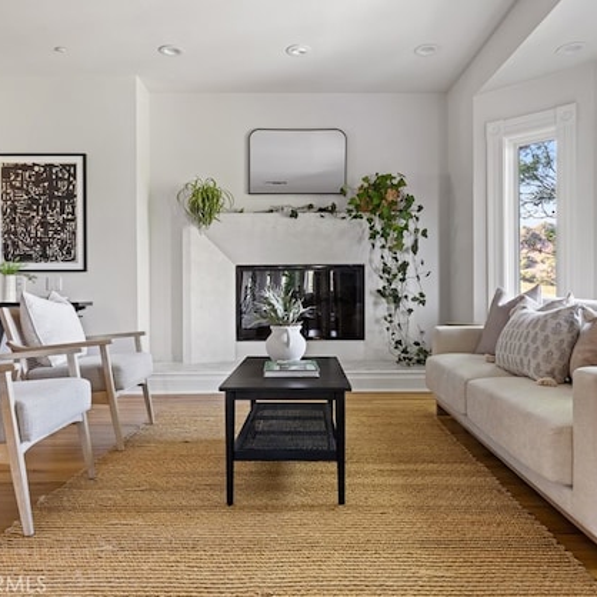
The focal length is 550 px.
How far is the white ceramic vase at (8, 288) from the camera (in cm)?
451.2
